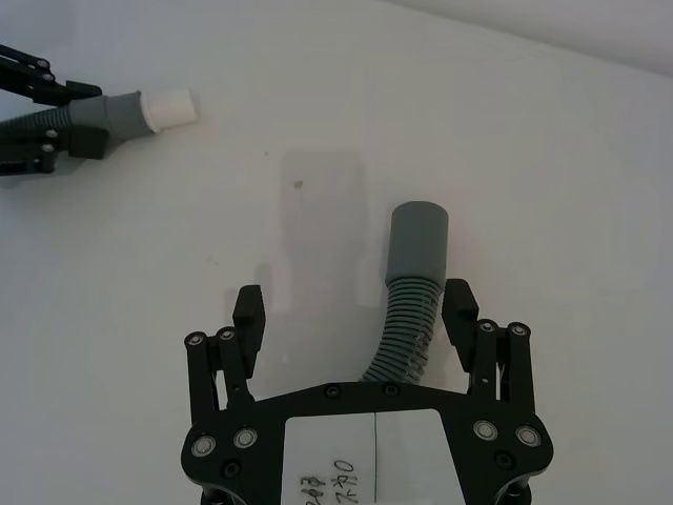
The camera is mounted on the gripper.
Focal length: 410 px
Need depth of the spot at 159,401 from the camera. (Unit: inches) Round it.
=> I'd estimate 7 inches.
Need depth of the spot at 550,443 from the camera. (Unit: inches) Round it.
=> I'd estimate 4 inches.
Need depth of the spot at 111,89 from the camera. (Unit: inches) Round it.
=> I'd estimate 10 inches.
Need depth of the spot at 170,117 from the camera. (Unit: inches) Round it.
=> I'd estimate 9 inches.
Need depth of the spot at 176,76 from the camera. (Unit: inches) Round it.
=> I'd estimate 10 inches.
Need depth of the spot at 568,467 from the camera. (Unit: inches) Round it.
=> I'd estimate 7 inches.
